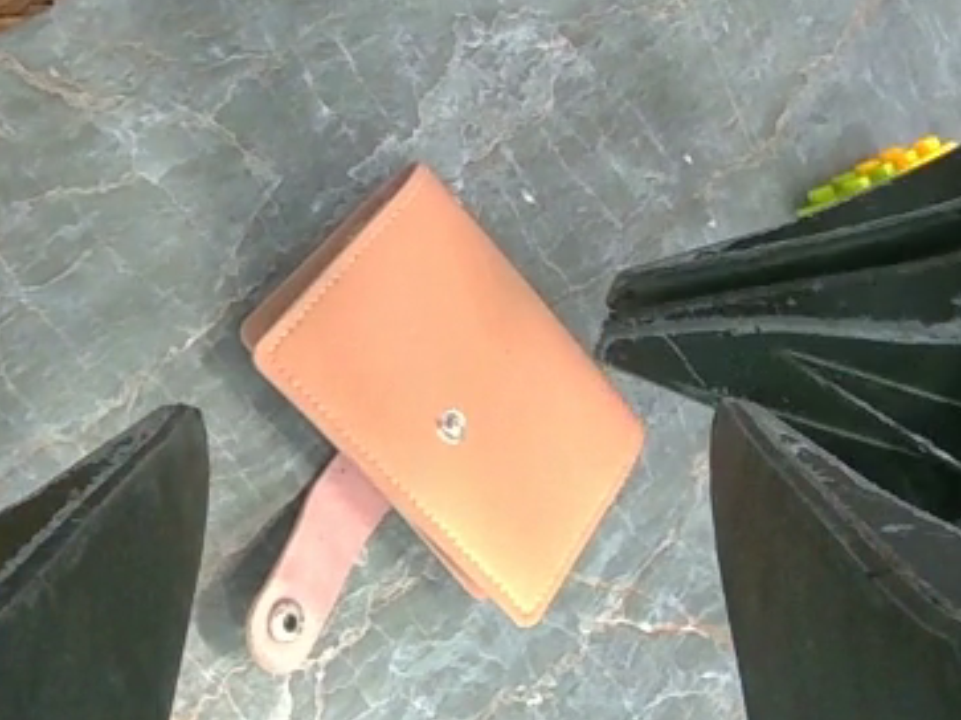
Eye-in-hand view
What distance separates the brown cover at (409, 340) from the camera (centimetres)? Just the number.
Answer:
29.2
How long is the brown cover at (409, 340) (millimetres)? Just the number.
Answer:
106
